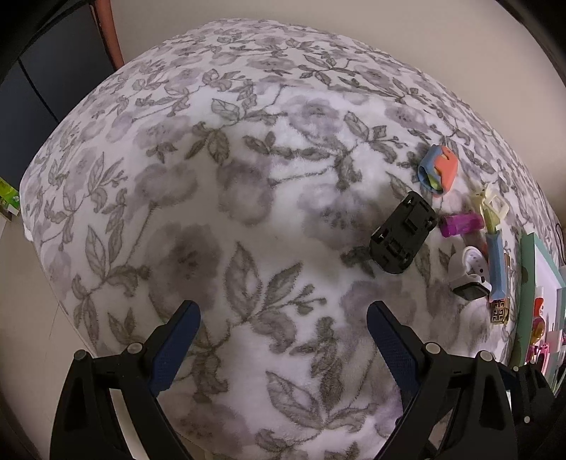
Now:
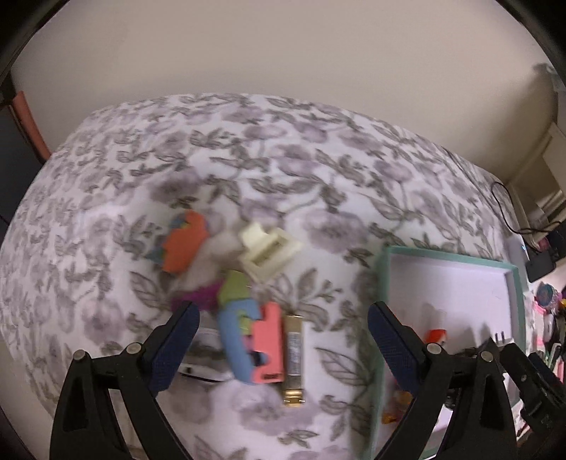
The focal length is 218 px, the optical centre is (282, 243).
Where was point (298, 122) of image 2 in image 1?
[467, 116]
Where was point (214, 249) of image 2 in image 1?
[456, 186]
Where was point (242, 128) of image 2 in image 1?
[434, 99]
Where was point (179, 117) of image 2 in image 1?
[368, 58]
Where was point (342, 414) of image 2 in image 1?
[506, 343]
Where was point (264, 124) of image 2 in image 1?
[447, 104]
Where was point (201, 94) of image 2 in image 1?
[374, 48]
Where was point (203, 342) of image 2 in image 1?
[460, 263]
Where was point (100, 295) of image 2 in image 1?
[341, 183]
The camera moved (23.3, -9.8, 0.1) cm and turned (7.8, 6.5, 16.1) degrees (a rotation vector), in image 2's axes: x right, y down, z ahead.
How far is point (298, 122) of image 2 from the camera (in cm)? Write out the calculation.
In image 1: (467, 116)
Lens distortion: too large to triangulate
Depth by eye ≈ 33.3 cm
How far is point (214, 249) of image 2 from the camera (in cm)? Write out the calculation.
In image 1: (456, 186)
Lens distortion: too large to triangulate
Depth by eye ≈ 22.2 cm
